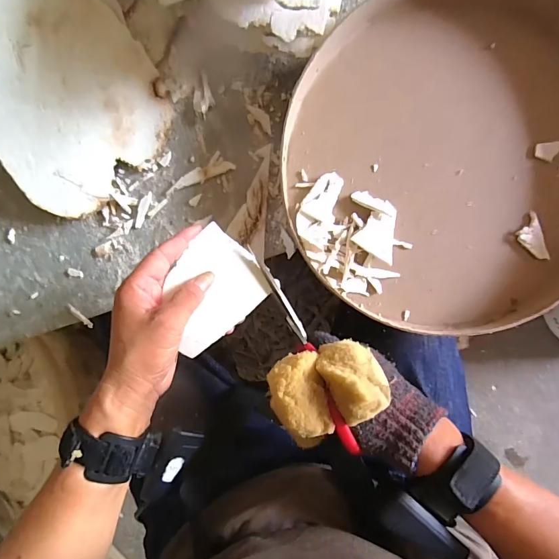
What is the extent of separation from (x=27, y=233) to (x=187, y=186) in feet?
0.621

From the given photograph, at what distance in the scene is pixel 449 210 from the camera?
0.381 m

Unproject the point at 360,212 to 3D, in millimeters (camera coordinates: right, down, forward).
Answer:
(78, -63, 383)

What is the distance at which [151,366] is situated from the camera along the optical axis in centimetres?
27.5

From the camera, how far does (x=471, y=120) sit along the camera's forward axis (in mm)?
386

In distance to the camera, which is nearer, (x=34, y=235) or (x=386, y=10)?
(x=386, y=10)

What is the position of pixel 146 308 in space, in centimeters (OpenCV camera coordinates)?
(-10.1, 2.3, 29.0)

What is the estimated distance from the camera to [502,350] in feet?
2.705

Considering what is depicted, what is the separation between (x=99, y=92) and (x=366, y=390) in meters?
0.374

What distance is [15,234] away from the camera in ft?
1.414

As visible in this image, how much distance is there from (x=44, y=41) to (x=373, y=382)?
1.352ft

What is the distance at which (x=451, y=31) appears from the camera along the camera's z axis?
1.254 ft

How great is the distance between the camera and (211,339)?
0.320 meters

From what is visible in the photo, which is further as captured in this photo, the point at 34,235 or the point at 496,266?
the point at 34,235

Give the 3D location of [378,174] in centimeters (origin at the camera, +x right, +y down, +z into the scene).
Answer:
(9.7, -10.0, 38.9)

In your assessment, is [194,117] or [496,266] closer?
[496,266]

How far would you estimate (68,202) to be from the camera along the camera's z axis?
40.0 centimetres

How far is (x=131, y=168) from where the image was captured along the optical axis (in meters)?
0.419

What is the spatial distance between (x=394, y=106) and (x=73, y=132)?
313mm

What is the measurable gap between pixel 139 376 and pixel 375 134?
0.310 metres

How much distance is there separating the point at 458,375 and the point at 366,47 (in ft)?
1.111
